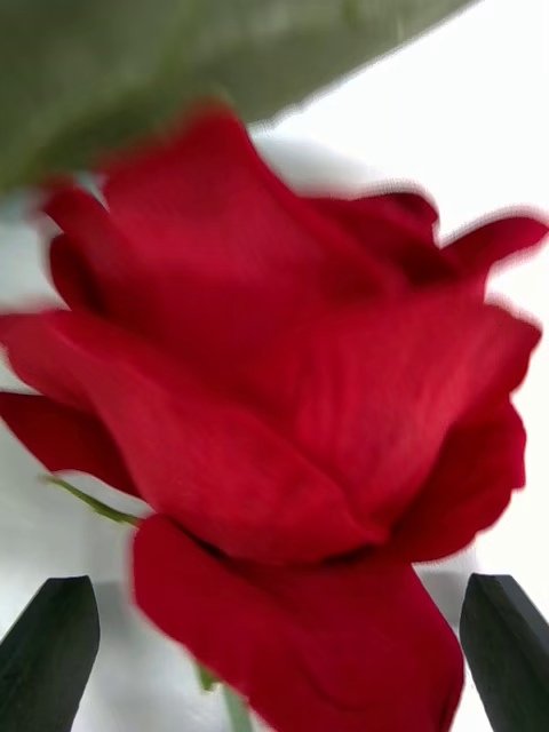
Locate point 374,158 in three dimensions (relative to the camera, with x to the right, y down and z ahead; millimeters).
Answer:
(27, -53, 114)

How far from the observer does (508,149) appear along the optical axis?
0.367 feet

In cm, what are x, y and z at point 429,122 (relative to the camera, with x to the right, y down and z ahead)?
(4.1, -6.3, 11.4)

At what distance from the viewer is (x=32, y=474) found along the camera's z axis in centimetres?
11.0

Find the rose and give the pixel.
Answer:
[285, 400]

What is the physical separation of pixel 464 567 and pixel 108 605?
86mm

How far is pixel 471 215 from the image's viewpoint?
0.365ft

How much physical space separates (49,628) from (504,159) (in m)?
0.144

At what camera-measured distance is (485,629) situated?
0.088m

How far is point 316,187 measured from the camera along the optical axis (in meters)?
0.114

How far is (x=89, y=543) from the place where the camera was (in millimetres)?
108

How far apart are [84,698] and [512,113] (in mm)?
179

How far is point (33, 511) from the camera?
109 millimetres

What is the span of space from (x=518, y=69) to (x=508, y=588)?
12.4cm

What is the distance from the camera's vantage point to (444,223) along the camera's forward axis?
0.366 ft
